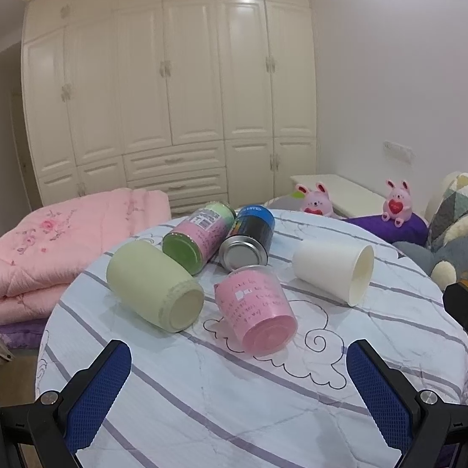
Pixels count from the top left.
Q: If this image were displayed normally, would the white paper cup show up on the left or right half?
A: Right.
Q: To tow the white paper cup toward the nearer side edge of the picture, do you pull it right?
A: Yes.
